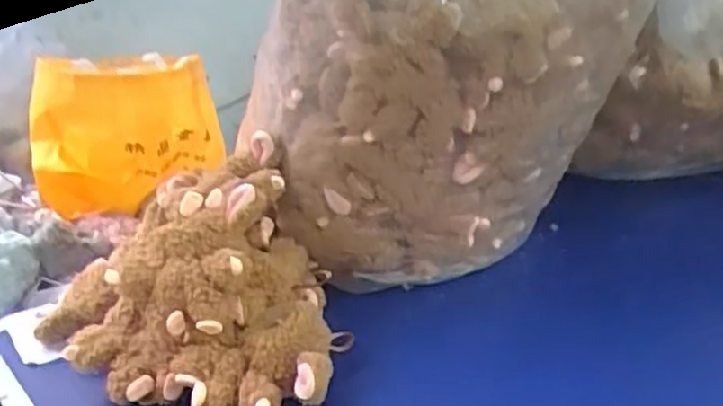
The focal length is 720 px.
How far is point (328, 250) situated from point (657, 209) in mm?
378

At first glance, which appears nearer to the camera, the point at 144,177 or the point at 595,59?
the point at 595,59

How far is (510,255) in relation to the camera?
2.348ft

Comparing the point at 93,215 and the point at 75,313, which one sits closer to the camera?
the point at 75,313

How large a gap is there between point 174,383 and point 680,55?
572 mm

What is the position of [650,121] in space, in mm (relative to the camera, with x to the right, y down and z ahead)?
(313, -88, 778)

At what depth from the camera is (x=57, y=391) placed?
0.58 m

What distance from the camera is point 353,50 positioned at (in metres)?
0.57

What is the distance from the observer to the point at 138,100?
82.3cm

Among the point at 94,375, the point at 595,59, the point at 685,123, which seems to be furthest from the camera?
the point at 685,123

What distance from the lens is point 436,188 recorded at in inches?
24.37

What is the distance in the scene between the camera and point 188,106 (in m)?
0.87

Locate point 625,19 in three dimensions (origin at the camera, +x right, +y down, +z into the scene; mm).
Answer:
(223, -156, 607)

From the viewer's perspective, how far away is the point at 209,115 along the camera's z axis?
36.90 inches

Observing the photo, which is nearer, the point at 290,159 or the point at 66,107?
the point at 290,159

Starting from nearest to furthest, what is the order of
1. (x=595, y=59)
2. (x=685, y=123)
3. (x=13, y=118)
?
(x=595, y=59) → (x=685, y=123) → (x=13, y=118)

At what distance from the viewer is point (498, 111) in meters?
0.59

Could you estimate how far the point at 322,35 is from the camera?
23.22 inches

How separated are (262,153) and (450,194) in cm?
17.2

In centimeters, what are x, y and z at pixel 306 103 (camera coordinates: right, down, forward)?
(-4.8, -8.6, 61.8)

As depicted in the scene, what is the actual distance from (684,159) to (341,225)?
424mm

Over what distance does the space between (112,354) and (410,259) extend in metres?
0.27

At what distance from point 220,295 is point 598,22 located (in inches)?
14.60
